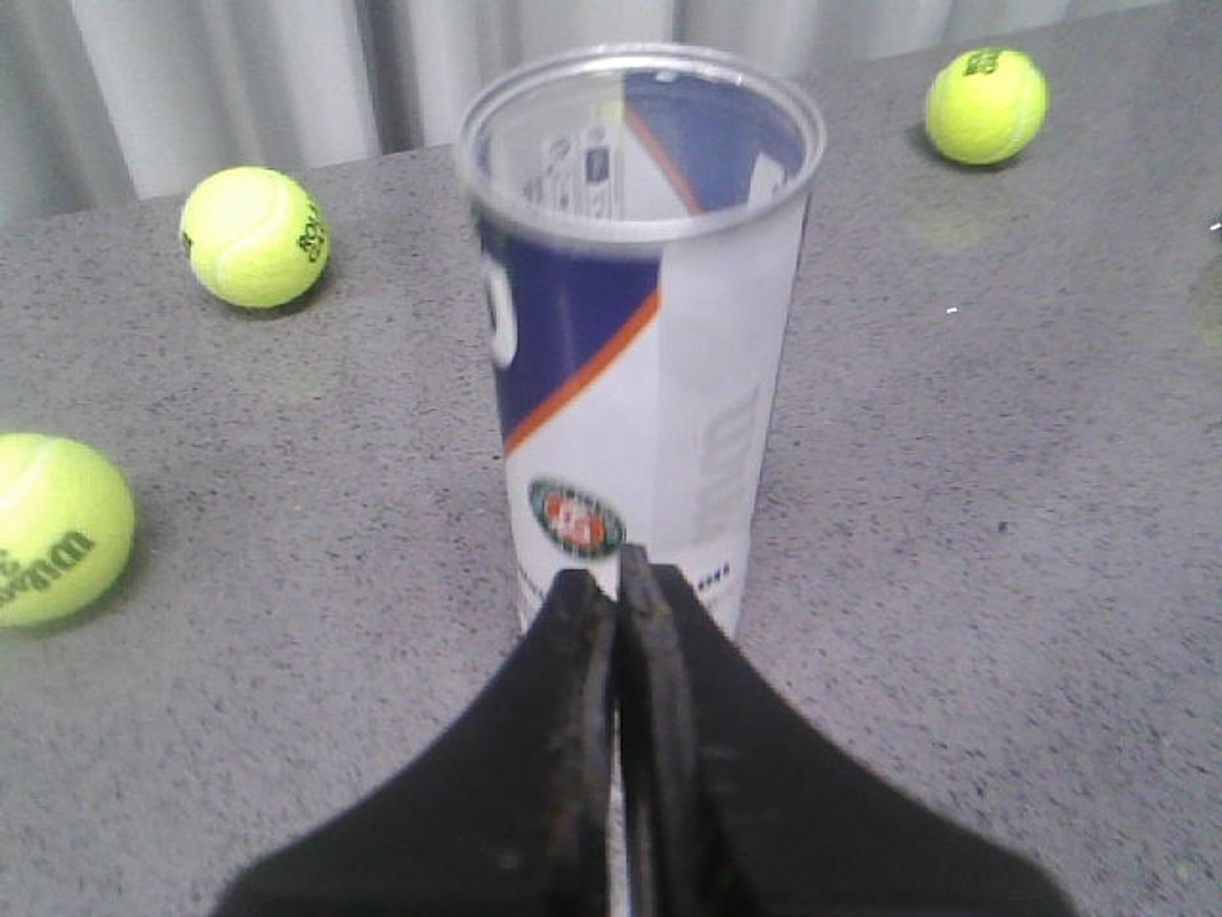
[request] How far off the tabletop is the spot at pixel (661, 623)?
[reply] 212 mm
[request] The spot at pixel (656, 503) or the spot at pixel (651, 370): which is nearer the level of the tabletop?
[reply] the spot at pixel (656, 503)
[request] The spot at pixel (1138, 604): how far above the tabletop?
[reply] 0 mm
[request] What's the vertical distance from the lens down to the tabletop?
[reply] 300 mm
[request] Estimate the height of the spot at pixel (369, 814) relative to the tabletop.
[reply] 234 mm
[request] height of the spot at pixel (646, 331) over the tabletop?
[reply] 179 mm
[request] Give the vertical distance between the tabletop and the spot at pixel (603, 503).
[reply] 125 mm
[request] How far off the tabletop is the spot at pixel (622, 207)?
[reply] 167 mm
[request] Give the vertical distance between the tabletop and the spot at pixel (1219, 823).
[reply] 0 mm
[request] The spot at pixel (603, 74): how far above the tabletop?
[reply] 200 mm
